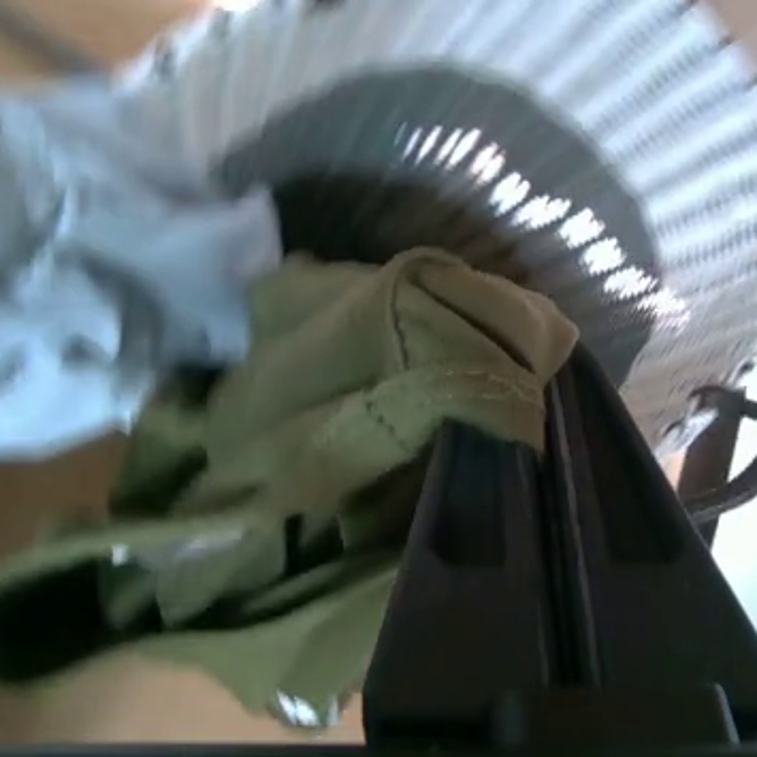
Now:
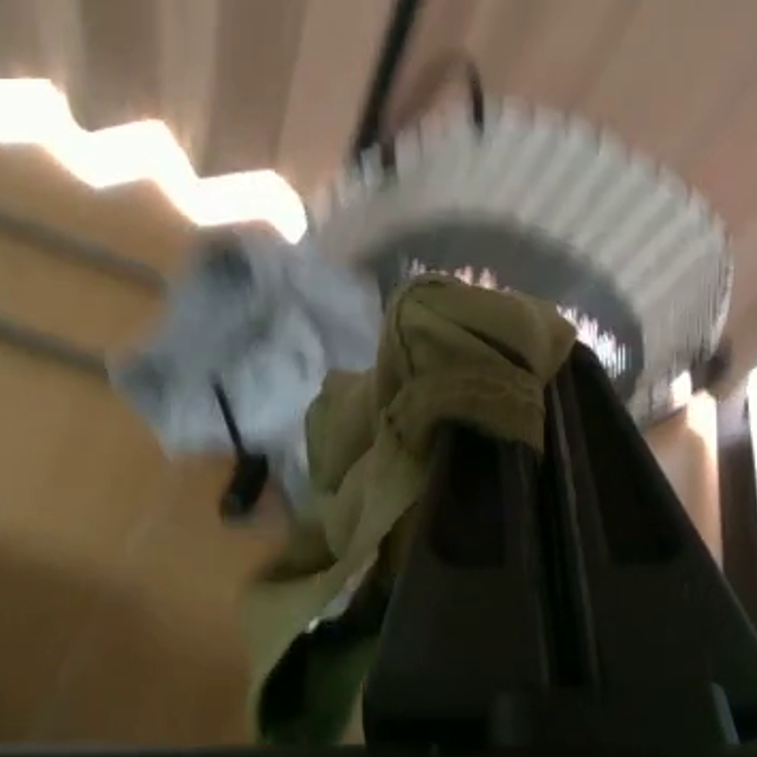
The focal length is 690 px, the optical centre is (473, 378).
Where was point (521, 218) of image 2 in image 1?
[542, 92]
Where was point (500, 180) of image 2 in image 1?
[523, 34]
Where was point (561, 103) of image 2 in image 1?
out of view
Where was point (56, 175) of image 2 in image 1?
out of view
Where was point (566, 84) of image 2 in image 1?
out of view
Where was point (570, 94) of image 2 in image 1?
out of view
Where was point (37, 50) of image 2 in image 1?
out of view
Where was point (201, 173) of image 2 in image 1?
out of view
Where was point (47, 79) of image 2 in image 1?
out of view
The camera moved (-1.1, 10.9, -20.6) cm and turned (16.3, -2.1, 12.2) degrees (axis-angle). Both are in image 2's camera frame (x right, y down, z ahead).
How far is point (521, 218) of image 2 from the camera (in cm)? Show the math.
In image 1: (542, 92)
Lens distortion: small
With the camera's turn undone = (542, 92) rotated by (-16.3, 2.1, -12.2) degrees = (524, 291)
Shift in y = 291 - 218 = 73 px
Pixels from centre = 291 - 378 = -87 px
Depth = (focal length * move down - pixels from centre * move ahead) / shift = (690 * 10.9 - (-87) * (-20.6)) / 73 = (7521 - 1792.2) / 73 = 5728.8 / 73 = 78.5 cm
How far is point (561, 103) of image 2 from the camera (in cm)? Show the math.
In image 1: out of view, so can't triangulate
Estimated depth ≈ 84.3 cm
